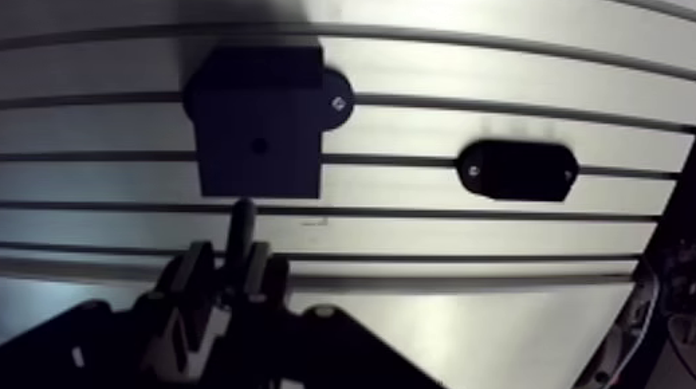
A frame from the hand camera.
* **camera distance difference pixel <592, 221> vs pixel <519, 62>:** 0.09 metres
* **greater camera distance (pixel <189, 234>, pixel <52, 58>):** pixel <189, 234>
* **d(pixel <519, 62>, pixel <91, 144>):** 0.33 metres
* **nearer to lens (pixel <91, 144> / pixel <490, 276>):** pixel <91, 144>
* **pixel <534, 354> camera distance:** 0.53 metres
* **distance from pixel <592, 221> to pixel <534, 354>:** 0.18 metres
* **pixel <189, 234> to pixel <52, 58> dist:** 0.19 metres
